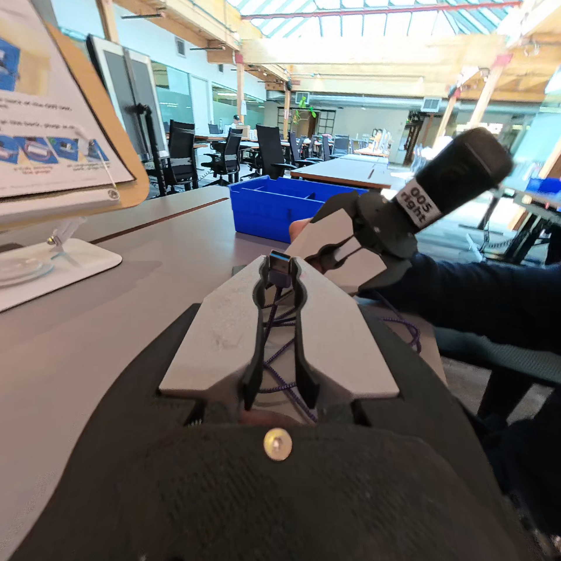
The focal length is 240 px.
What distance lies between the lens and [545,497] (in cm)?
21.3

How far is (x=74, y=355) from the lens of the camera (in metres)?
0.23

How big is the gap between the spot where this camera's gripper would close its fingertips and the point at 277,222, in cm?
36.4

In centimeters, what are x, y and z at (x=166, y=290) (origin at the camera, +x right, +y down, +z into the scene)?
(-16.2, 1.4, 33.6)

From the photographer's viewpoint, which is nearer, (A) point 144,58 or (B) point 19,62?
(B) point 19,62

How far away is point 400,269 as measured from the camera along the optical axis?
20.6 cm

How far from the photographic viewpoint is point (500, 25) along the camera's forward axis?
4394 mm

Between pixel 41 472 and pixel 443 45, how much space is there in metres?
7.79

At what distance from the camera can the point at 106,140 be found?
329mm

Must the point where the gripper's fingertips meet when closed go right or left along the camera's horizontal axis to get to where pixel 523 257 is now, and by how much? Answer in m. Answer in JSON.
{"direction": "right", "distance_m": 2.551}

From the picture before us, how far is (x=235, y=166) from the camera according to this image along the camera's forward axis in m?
4.10

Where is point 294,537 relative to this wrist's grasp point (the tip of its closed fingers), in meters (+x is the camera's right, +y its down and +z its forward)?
(0.003, 0.057, -0.114)

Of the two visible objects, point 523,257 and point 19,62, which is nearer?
point 19,62

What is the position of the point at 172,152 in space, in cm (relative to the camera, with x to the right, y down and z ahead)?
(-125.3, -148.4, 273.2)

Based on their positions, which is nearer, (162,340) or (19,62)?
(162,340)

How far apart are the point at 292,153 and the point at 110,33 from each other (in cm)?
463.5

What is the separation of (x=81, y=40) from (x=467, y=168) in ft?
25.57

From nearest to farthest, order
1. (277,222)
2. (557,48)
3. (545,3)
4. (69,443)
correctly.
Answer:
(69,443), (277,222), (545,3), (557,48)

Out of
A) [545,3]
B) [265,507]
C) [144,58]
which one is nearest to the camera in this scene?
[265,507]

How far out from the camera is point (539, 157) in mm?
3965

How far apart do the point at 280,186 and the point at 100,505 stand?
26.91 inches

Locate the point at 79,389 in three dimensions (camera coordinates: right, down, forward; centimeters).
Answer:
(-17.5, 9.5, 20.5)

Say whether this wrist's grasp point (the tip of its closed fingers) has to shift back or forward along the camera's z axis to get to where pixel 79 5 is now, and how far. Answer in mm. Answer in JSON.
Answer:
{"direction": "forward", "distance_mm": 4385}

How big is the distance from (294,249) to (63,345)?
259 mm

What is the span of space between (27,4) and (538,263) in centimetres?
385.7

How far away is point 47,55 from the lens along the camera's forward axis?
28.9cm

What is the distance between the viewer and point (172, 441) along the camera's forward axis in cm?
5.0
